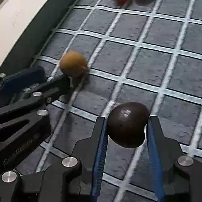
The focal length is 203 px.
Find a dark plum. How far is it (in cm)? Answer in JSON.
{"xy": [128, 128], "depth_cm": 11.0}
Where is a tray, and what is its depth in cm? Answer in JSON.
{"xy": [6, 19], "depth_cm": 29.7}
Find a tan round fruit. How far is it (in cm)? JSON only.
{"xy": [73, 63], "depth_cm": 18.4}
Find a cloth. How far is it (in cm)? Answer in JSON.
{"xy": [196, 52], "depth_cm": 18.3}
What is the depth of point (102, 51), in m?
0.210
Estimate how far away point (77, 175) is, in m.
0.071
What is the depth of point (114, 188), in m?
0.141
